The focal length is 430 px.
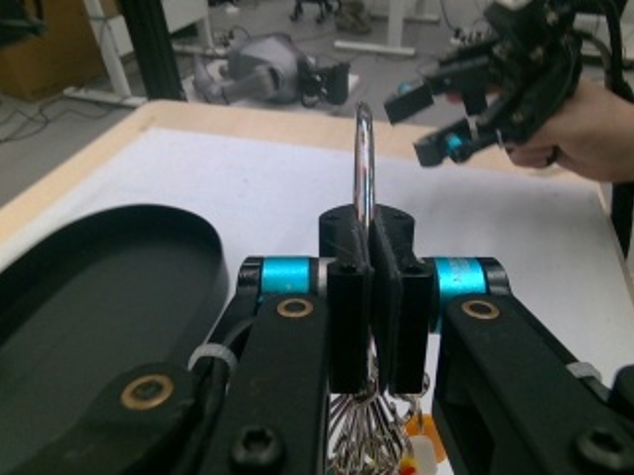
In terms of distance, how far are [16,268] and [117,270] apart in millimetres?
67

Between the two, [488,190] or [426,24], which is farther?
[426,24]

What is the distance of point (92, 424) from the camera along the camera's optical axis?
0.174 ft

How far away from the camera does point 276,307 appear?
0.242 ft

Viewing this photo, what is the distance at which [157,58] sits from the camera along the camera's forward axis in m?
1.195

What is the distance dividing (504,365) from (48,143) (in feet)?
7.011

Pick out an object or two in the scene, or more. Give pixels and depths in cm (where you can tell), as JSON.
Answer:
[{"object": "ring", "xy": [363, 159]}, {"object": "tray", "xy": [104, 287], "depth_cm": 33.3}]

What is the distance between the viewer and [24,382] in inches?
10.78

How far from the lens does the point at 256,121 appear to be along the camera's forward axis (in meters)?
0.567

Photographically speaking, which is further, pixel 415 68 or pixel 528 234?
pixel 415 68

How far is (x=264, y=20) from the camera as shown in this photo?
296.6 centimetres

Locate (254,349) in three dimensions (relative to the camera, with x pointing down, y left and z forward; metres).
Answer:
(0.017, 0.009, 0.064)

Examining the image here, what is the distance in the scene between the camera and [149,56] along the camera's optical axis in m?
1.194

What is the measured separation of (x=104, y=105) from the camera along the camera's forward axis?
2066 millimetres

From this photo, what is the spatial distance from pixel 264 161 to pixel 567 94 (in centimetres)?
28.8

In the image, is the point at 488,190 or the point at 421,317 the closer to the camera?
the point at 421,317

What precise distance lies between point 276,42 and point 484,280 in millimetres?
1973

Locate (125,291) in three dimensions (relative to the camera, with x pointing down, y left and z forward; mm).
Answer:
(41, 145, 329)
